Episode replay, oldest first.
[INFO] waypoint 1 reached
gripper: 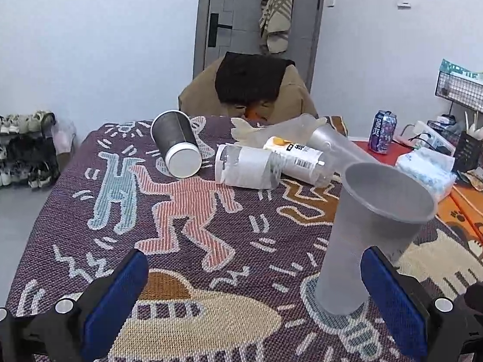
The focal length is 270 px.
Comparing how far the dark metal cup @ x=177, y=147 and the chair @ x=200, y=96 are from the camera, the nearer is the dark metal cup.
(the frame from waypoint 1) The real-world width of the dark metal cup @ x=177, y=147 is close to 7 cm.
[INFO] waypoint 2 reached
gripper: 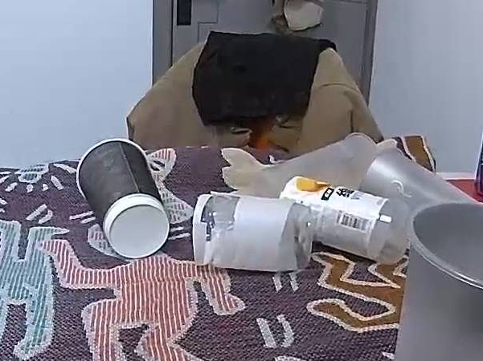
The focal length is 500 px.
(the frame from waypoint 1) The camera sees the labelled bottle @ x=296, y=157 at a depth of 46 cm.
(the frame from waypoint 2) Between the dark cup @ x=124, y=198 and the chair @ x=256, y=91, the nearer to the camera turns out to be the dark cup.
